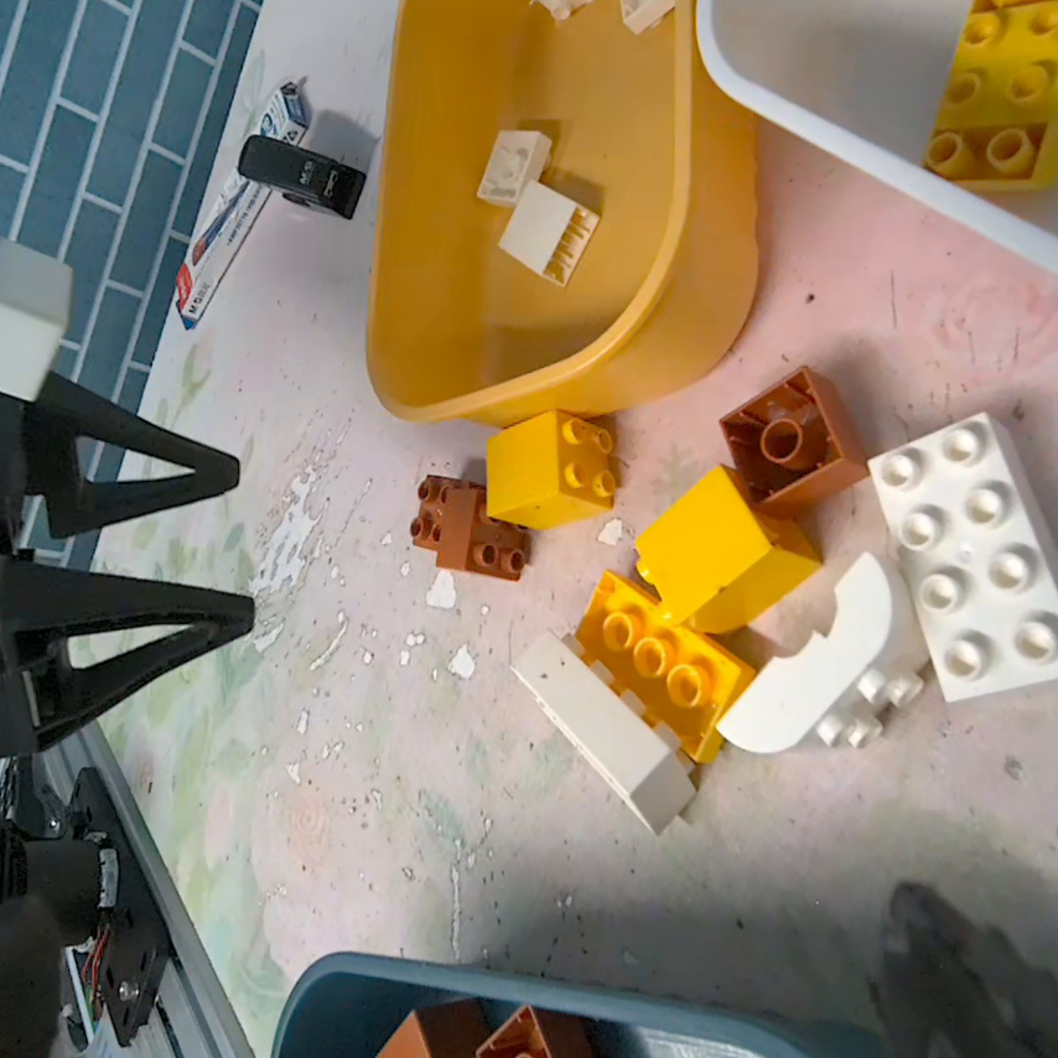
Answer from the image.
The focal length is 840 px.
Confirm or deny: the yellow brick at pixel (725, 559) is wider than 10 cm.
No.

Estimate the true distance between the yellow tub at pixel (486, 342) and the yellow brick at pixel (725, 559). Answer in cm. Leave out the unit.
17.4

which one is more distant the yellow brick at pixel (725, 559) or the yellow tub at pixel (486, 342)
yellow tub

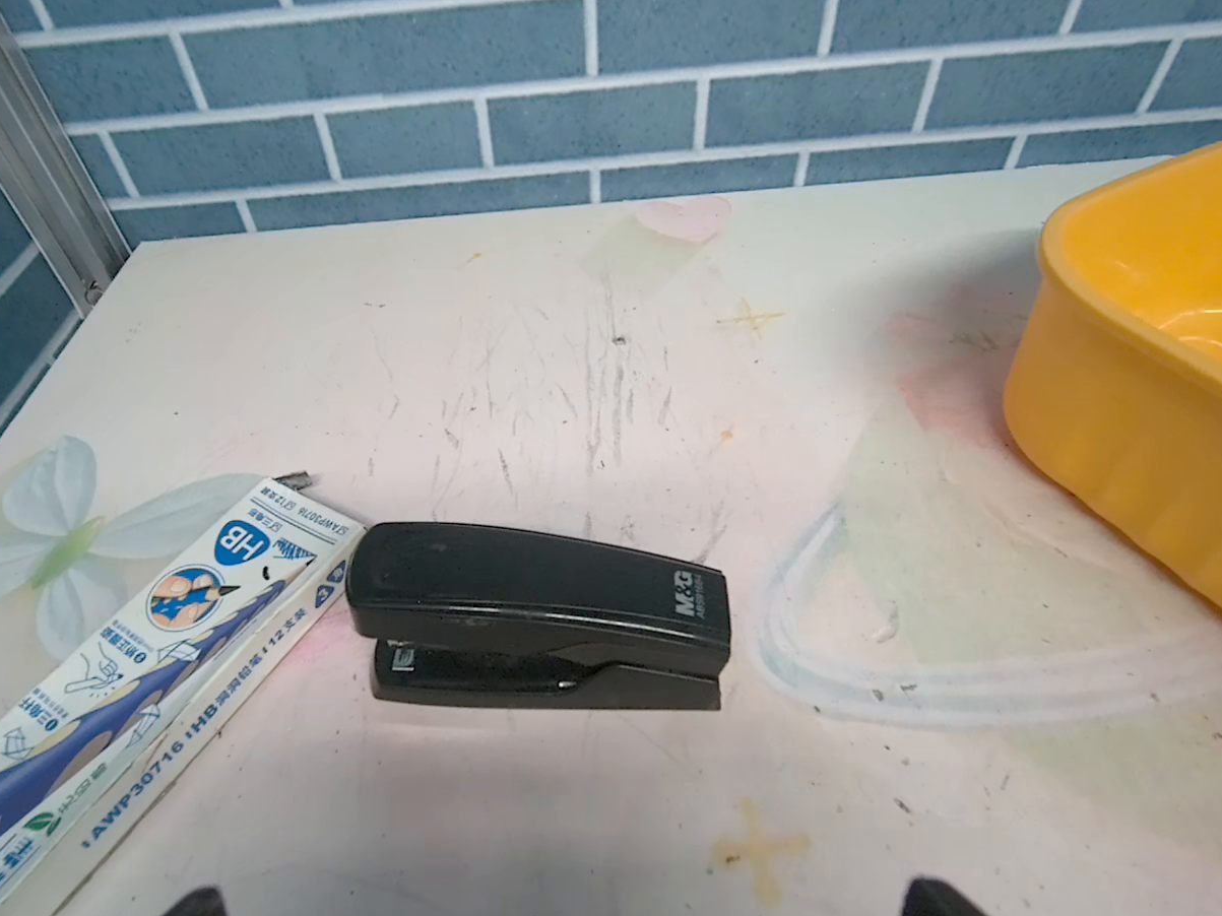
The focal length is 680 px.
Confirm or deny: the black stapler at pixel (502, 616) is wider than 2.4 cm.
Yes.

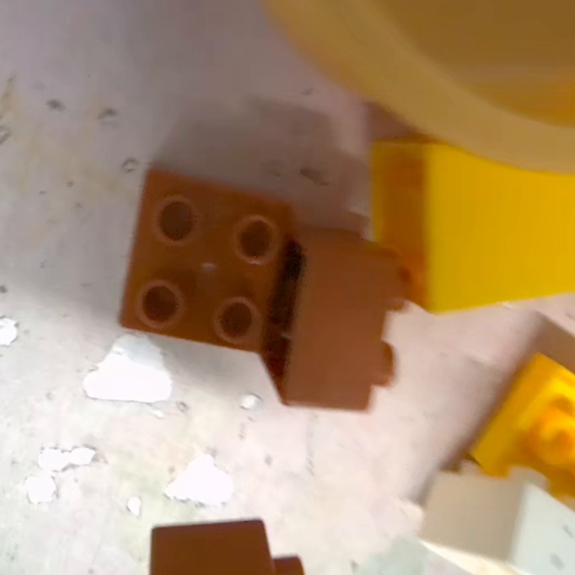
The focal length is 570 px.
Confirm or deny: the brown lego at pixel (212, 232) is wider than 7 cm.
No.

